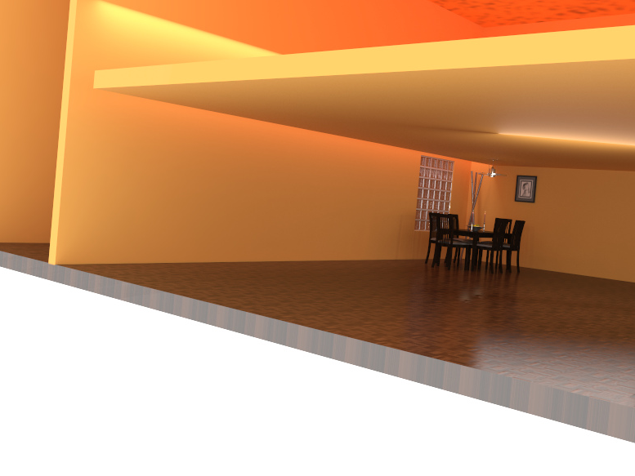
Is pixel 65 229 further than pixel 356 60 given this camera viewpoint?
Yes

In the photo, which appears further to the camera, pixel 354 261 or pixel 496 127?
pixel 354 261

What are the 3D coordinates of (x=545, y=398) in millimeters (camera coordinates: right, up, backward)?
(1203, -844, -3863)

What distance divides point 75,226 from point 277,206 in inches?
114

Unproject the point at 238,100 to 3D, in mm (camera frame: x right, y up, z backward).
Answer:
(-738, 1279, -6706)

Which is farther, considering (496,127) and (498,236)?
(498,236)

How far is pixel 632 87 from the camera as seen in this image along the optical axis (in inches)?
171

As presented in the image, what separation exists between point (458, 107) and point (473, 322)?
5.70 feet

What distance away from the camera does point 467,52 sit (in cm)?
418

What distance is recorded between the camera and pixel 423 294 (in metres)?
7.35

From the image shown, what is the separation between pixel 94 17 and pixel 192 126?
1.63 m

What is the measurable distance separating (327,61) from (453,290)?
382cm

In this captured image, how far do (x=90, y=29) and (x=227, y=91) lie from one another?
194 cm

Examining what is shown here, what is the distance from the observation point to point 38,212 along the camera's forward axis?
29.7ft

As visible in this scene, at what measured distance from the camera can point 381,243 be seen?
442 inches

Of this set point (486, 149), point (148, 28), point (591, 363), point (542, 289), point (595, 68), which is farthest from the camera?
point (486, 149)

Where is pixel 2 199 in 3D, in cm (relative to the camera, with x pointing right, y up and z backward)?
(-378, 46, -869)

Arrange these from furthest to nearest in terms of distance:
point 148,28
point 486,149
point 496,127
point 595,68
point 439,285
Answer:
point 486,149 > point 439,285 > point 148,28 > point 496,127 > point 595,68

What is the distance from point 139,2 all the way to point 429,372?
5191 millimetres

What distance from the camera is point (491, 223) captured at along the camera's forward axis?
42.0ft

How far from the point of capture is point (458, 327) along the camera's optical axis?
5486mm

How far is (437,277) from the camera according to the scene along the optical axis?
30.4ft

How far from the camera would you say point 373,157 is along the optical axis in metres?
10.8
